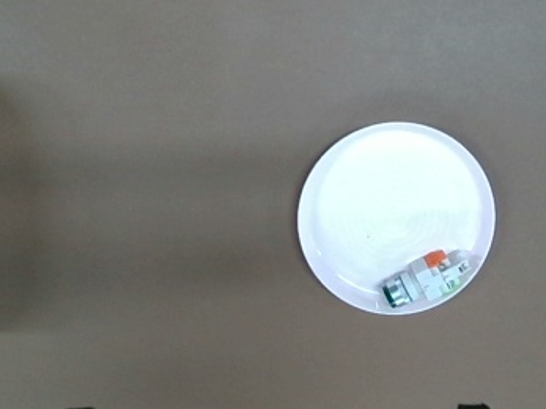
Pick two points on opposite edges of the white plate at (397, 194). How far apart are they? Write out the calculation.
Real size ≈ 18.4 cm
Opposite edges: (298, 218), (494, 218)
Apparent size = 494 - 298 = 196 px
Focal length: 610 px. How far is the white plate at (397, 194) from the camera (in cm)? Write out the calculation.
Depth = focal length × real size / apparent size = 610 × 18.4 / 196 = 57.3 cm
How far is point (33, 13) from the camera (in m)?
0.559
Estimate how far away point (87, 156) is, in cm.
58.2
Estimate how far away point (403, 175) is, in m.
0.576
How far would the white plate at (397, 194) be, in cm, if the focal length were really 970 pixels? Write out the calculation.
Depth = focal length × real size / apparent size = 970 × 18.4 / 196 = 91.1 cm
